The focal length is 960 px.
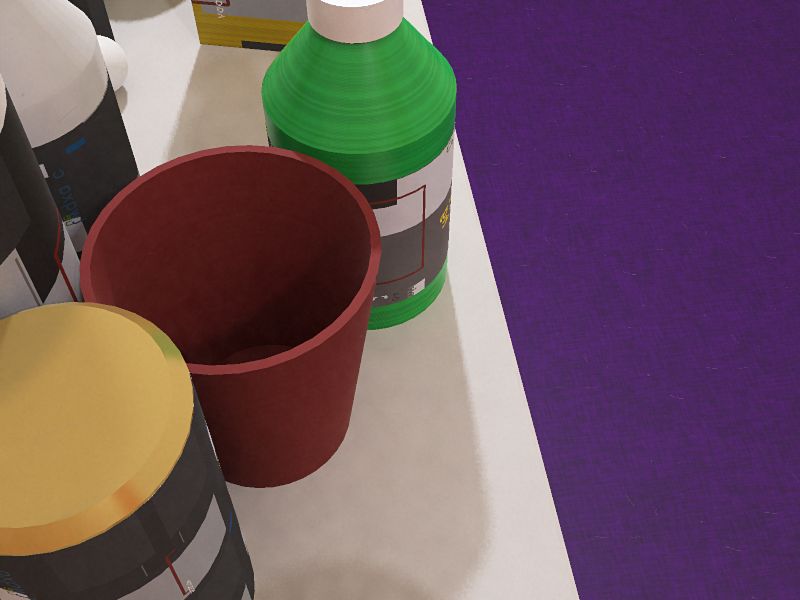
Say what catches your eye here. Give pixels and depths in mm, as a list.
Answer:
- bottle (375, 134): 301 mm

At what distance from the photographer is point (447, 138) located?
1.058ft

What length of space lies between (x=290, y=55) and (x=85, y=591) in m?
0.175

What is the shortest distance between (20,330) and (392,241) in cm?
14.4

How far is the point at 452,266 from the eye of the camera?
39.8 centimetres

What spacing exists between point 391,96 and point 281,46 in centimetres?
20.0

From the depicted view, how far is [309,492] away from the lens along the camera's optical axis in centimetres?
33.6

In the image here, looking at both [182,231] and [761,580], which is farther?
[761,580]

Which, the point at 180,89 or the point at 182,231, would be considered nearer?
the point at 182,231

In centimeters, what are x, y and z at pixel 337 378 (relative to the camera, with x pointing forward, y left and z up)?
(29.0, 1.9, -2.4)

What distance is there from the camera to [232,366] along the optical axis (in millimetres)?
256

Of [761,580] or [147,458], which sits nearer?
[147,458]

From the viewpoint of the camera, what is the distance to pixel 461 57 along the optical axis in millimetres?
1699

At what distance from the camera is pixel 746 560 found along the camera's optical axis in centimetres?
113.0

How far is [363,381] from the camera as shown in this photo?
1.193ft

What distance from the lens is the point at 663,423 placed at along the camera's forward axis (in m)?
1.244

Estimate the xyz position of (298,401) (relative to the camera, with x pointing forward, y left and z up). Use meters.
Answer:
(0.283, 0.030, -0.030)

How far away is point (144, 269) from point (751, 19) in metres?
1.701
